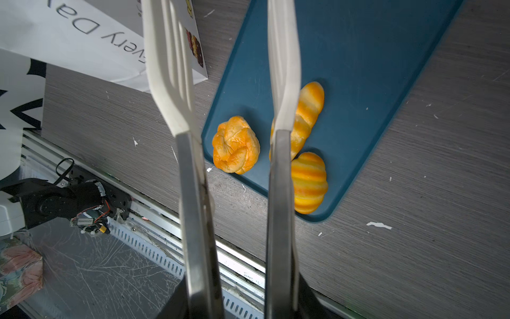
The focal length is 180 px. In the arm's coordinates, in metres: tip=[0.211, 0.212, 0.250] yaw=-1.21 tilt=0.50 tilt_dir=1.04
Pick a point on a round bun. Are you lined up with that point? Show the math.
Round bun: pixel (236, 144)
Where the gripper would land: (284, 179)
Offset right in the picture ≈ -0.074 m
Offset up in the picture ≈ 0.058 m
Picture right, in the arm's axes = (cos(yaw), sin(yaw)) = (cos(-1.21), sin(-1.21)) = (0.353, -0.936)
Picture up, in the arm's axes = (-sin(yaw), cos(yaw)) = (0.936, 0.353)
Move = offset right × picture right + offset up × picture up = -0.074 × (0.353, -0.936) + 0.058 × (0.936, 0.353) = (0.028, 0.090) m
Goal = tip + move = (0.211, 0.212) + (0.028, 0.090) = (0.239, 0.302) m
Distance to move = √(0.028² + 0.090²) = 0.094 m
Lined up (within 0.02 m)? 0.094 ≥ 0.02, so no
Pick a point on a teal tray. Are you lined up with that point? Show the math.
Teal tray: pixel (372, 55)
Where the gripper would land: (284, 179)
Offset right in the picture ≈ 0.124 m
Offset up in the picture ≈ 0.179 m
Picture right, in the arm's axes = (cos(yaw), sin(yaw)) = (cos(-1.21), sin(-1.21)) = (0.353, -0.936)
Picture up, in the arm's axes = (-sin(yaw), cos(yaw)) = (0.936, 0.353)
Move = offset right × picture right + offset up × picture up = 0.124 × (0.353, -0.936) + 0.179 × (0.936, 0.353) = (0.211, -0.053) m
Goal = tip + move = (0.211, 0.212) + (0.211, -0.053) = (0.422, 0.159) m
Distance to move = √(0.211² + (-0.053)²) = 0.218 m
Lined up (within 0.02 m)? 0.218 ≥ 0.02, so no
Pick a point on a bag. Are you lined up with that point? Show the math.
Bag: pixel (68, 27)
Where the gripper would land: (284, 179)
Offset right in the picture ≈ -0.175 m
Offset up in the picture ≈ 0.159 m
Picture right, in the arm's axes = (cos(yaw), sin(yaw)) = (cos(-1.21), sin(-1.21)) = (0.353, -0.936)
Picture up, in the arm's axes = (-sin(yaw), cos(yaw)) = (0.936, 0.353)
Move = offset right × picture right + offset up × picture up = -0.175 × (0.353, -0.936) + 0.159 × (0.936, 0.353) = (0.087, 0.220) m
Goal = tip + move = (0.211, 0.212) + (0.087, 0.220) = (0.298, 0.432) m
Distance to move = √(0.087² + 0.220²) = 0.237 m
Lined up (within 0.02 m)? 0.237 ≥ 0.02, so no
